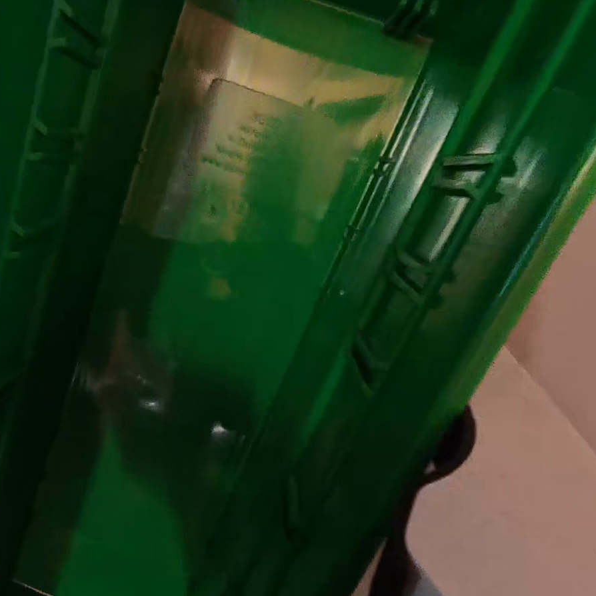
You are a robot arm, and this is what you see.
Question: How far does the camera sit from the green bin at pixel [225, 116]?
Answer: 173 millimeters

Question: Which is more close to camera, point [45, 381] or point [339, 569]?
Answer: Point [339, 569]

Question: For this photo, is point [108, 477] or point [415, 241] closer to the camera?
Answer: Point [415, 241]

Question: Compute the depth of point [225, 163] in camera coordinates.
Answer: 175 millimeters

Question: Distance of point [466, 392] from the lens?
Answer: 100 millimeters

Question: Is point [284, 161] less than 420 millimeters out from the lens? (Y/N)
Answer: Y

